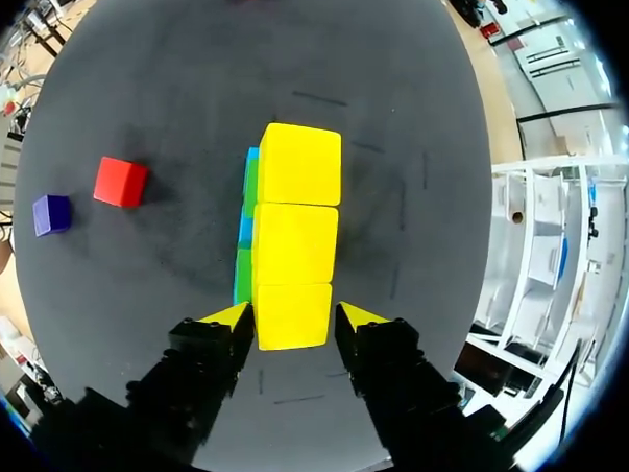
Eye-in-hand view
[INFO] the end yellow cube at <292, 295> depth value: 8.4 cm
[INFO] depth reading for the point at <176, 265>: 14.4 cm
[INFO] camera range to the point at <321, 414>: 20.5 cm
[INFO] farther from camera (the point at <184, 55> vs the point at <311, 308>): the point at <184, 55>
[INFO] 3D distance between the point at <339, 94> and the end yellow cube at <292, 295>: 17.5 cm
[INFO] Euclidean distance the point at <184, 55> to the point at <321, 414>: 40.6 cm
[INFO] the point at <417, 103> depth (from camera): 19.8 cm
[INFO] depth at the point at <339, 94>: 16.9 cm
